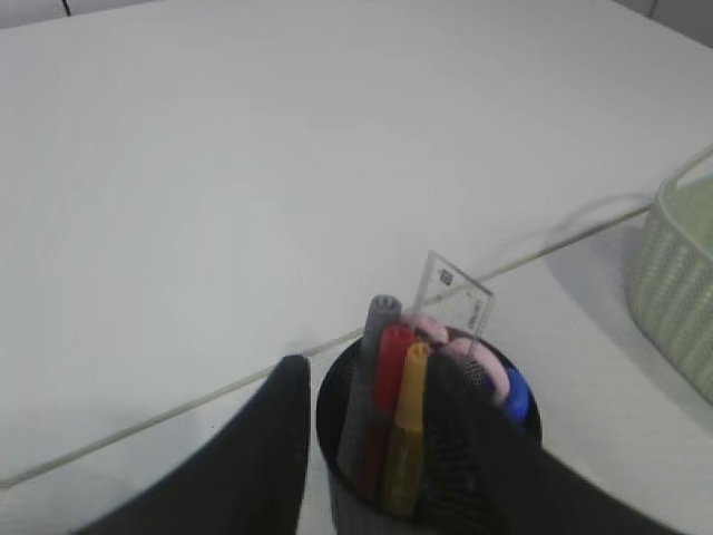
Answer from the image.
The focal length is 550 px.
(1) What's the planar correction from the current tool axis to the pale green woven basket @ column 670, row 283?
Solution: right by 167 millimetres, down by 53 millimetres
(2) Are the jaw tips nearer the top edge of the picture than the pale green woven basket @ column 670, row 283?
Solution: no
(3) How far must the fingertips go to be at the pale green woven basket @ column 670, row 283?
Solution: 247 millimetres
